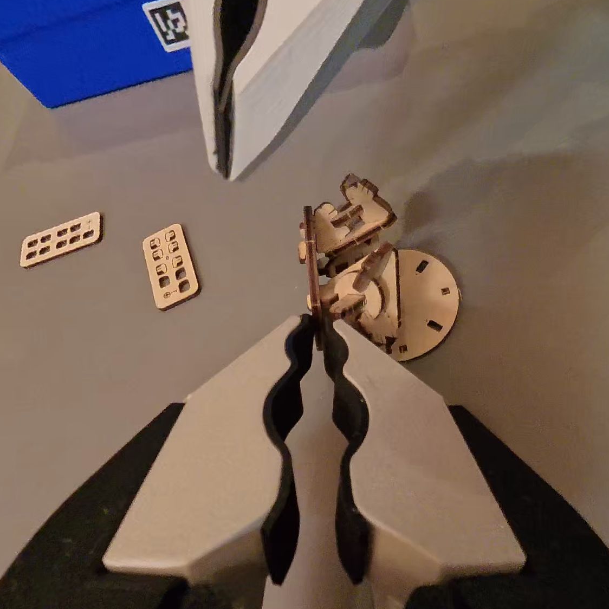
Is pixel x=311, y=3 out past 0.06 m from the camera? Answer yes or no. Yes.
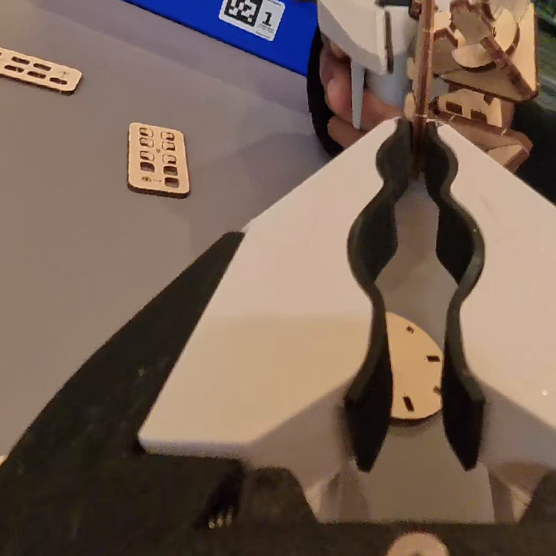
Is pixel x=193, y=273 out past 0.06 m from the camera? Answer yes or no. Yes.
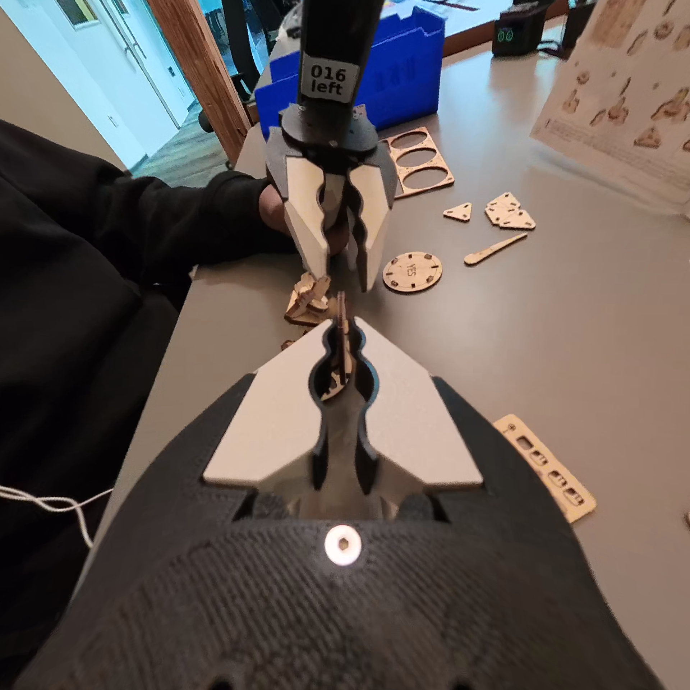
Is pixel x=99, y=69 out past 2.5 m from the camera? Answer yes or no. Yes.
